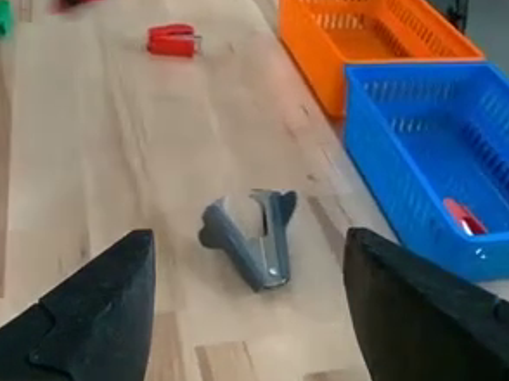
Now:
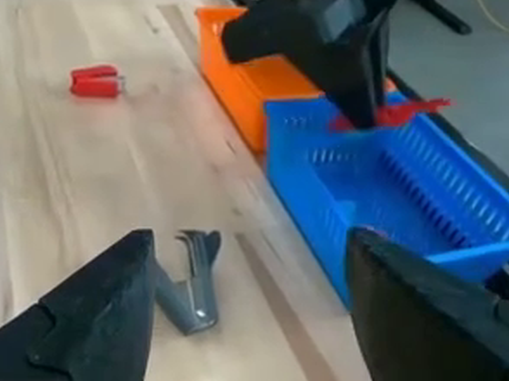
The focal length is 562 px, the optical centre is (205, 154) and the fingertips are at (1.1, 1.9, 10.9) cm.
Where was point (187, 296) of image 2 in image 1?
[259, 254]
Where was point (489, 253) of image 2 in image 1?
out of view
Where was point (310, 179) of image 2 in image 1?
[389, 146]
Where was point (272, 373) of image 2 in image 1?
[340, 336]
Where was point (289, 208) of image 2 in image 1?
[365, 176]
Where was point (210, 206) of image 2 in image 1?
[284, 168]
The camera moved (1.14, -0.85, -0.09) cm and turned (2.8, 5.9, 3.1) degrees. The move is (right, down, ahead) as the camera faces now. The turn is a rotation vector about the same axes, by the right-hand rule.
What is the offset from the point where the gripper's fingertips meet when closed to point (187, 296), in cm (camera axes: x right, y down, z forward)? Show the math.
Match in image 1: (259, 254)
Lens distortion: small, but there's too little parallax to triangulate reliably
Depth ≈ 29.5 cm
Right of the camera = (x - centre x) × depth / focal length = (187 - 205) × 29.5 / 562 = -0.9 cm
Down from the camera = (y - centre y) × depth / focal length = (296 - 154) × 29.5 / 562 = 7.5 cm
From the fingertips = (right, down, depth) - fingertips = (-0.9, 7.5, 29.5) - (1.1, 1.9, 10.9) = (-2.0, 5.6, 18.6) cm
Between the fingers? no
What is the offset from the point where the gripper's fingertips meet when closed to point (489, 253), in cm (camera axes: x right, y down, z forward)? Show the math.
Match in image 1: out of view, so can't triangulate
Depth ≈ 29.0 cm
Right of the camera = (x - centre x) × depth / focal length = (489 - 205) × 29.0 / 562 = 14.7 cm
Down from the camera = (y - centre y) × depth / focal length = (253 - 154) × 29.0 / 562 = 5.1 cm
From the fingertips = (right, down, depth) - fingertips = (14.7, 5.1, 29.0) - (1.1, 1.9, 10.9) = (13.6, 3.2, 18.1) cm
Between the fingers? no
